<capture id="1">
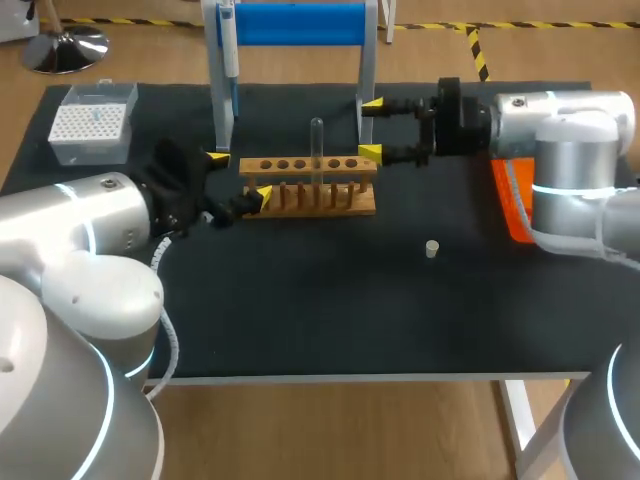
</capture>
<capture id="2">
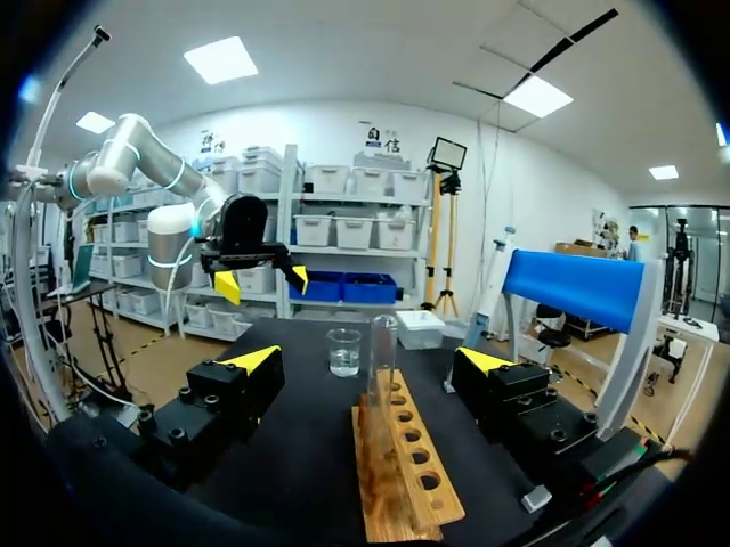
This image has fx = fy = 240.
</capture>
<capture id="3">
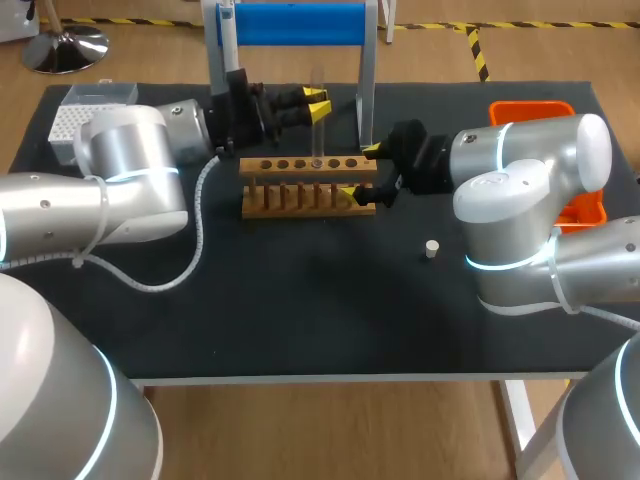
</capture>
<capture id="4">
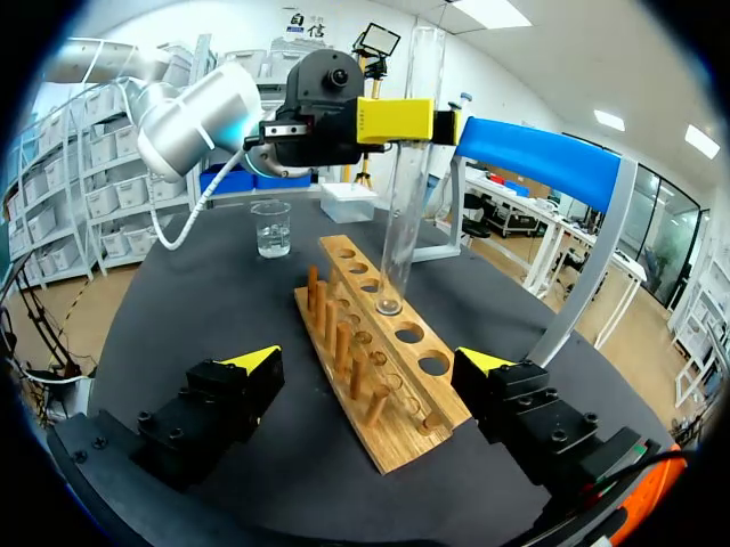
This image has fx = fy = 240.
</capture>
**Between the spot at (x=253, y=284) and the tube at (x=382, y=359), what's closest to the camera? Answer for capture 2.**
The tube at (x=382, y=359).

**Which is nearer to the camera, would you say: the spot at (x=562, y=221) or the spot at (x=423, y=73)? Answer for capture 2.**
The spot at (x=423, y=73).

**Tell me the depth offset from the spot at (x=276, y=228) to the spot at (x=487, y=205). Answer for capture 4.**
2.54 m.

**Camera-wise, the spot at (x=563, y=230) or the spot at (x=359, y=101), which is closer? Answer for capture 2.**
The spot at (x=359, y=101).

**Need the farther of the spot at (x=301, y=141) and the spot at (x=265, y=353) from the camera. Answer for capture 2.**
The spot at (x=301, y=141).

